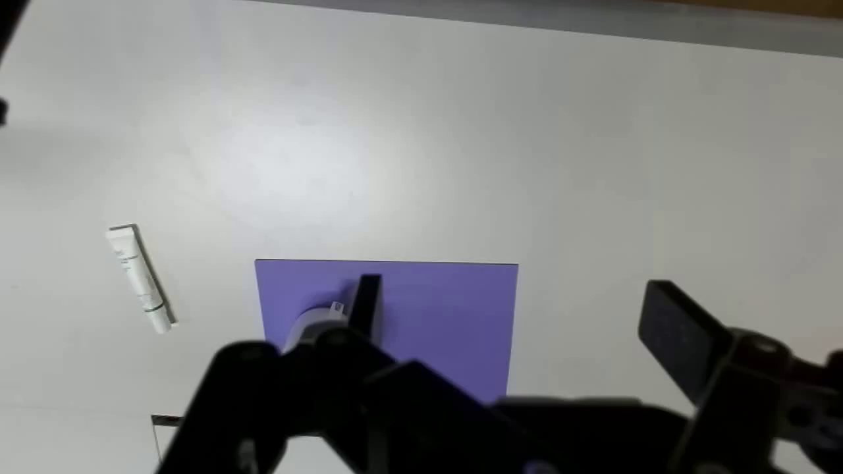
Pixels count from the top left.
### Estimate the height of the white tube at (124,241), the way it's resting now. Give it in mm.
21 mm

